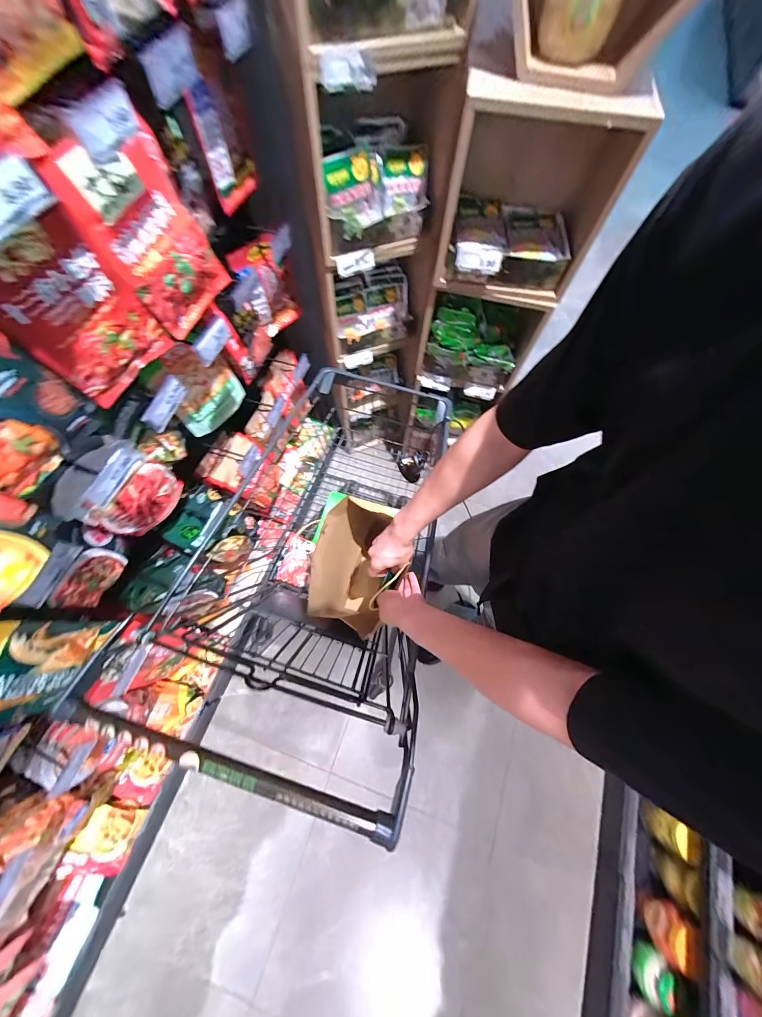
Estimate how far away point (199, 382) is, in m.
0.822
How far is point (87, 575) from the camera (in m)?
0.685
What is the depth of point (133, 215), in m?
0.502
